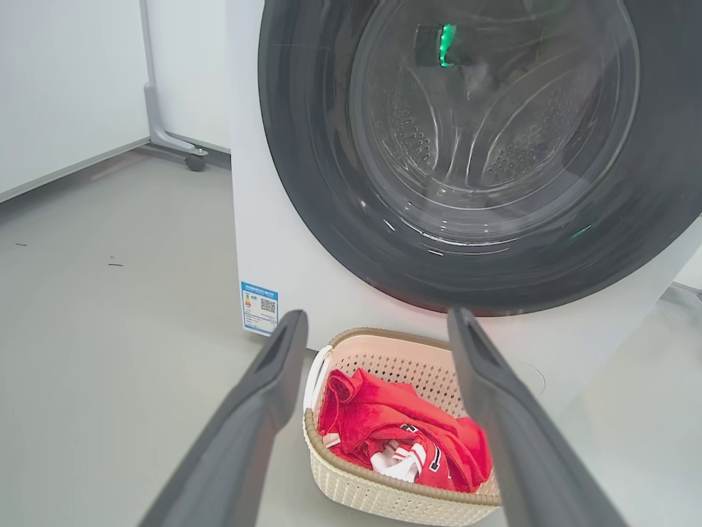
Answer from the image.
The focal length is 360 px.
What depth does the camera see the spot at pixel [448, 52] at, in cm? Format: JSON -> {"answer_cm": 38.2}
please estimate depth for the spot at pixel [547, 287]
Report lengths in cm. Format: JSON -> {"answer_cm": 40.6}
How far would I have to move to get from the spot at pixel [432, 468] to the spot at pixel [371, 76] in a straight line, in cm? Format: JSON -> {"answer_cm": 45.8}
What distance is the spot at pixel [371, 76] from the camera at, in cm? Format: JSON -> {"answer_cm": 40.2}
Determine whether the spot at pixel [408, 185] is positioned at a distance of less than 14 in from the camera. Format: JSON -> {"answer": false}
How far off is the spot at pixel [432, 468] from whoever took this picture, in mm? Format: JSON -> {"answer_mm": 405}
